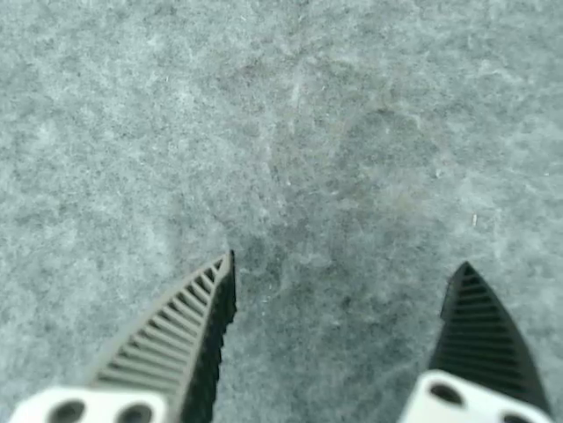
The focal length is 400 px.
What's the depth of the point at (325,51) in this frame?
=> 14.6cm.
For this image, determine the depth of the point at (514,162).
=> 14.2cm.
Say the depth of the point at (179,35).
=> 14.7cm.
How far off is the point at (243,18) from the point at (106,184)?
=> 7.9cm.
